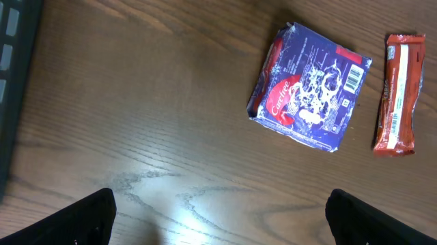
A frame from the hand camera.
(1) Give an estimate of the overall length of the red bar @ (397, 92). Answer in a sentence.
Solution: It comes to about 0.18 m.
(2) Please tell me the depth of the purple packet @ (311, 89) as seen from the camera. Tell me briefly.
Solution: Estimated at 0.26 m.
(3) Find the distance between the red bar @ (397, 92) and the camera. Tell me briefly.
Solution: Depth: 0.32 m.
